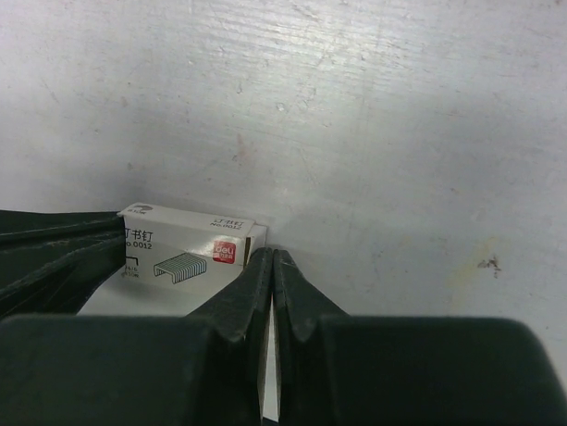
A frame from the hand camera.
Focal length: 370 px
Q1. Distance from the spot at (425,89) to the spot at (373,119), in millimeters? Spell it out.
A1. nineteen millimetres

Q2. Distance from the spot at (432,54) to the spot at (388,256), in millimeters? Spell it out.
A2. seventy-two millimetres

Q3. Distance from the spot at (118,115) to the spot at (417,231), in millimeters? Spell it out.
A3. one hundred twenty-nine millimetres

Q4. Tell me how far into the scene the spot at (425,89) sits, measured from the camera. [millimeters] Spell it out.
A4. one hundred twenty-one millimetres

